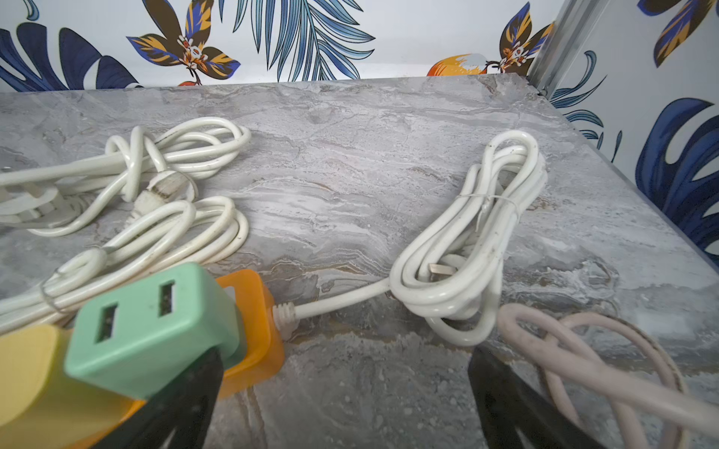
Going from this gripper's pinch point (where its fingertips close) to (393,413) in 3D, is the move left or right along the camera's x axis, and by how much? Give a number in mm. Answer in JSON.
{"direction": "right", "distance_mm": 22}

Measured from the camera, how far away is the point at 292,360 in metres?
0.145

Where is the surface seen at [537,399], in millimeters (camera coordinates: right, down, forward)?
(50, 44, 66)

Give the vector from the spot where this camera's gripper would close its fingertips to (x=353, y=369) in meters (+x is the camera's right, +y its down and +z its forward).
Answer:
(0.002, 0.028, 0.047)

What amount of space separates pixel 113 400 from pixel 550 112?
448 mm

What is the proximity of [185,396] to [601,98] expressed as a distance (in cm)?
46.6

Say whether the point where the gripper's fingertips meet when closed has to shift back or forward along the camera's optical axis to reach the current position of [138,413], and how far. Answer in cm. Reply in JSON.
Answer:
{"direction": "back", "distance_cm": 2.9}

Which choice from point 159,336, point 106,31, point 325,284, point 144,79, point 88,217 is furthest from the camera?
point 144,79

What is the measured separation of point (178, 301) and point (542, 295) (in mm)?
208

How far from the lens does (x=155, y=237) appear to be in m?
0.170

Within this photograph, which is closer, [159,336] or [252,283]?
[159,336]

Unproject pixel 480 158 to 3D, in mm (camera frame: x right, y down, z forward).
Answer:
(133, -59, 256)

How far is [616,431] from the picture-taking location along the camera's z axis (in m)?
0.127

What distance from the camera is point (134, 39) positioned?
1.122 feet

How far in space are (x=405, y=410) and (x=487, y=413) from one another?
5.8 centimetres

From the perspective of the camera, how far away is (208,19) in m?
0.330

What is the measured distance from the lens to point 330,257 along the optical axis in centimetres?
18.9

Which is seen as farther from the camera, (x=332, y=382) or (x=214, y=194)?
(x=214, y=194)

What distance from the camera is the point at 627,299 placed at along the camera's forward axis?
0.168 meters

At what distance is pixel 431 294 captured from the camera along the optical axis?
13.0 centimetres

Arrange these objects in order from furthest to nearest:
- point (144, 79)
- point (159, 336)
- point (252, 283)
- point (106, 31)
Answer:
point (144, 79) → point (106, 31) → point (252, 283) → point (159, 336)

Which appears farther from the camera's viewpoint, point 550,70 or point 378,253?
point 550,70

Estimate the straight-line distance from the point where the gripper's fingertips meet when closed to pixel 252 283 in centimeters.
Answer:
6.3

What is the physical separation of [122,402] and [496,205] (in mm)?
218

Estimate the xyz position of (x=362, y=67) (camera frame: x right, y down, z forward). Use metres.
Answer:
(0.020, -0.214, 0.376)

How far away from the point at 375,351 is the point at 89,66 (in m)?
0.524

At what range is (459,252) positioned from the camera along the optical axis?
169 mm
